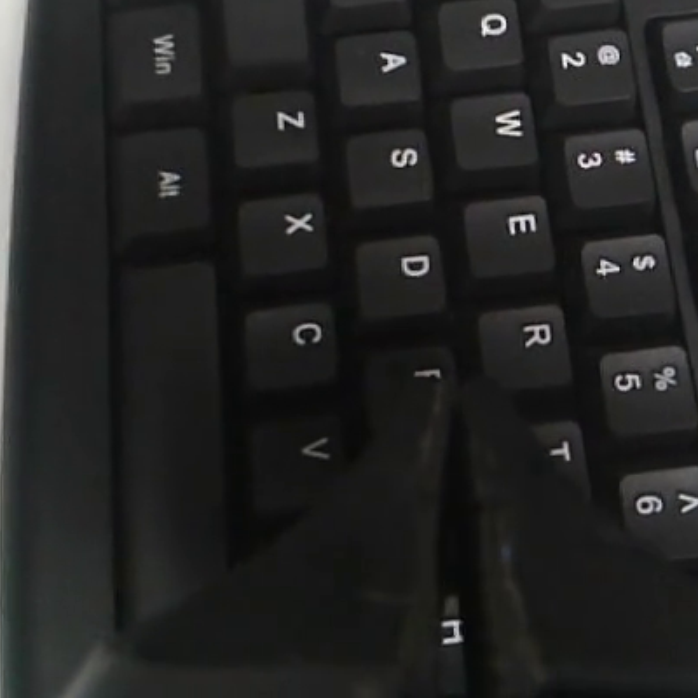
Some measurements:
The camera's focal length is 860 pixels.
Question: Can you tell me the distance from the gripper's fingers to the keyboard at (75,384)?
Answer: The keyboard at (75,384) sits 6.7 cm from the gripper's fingertips.

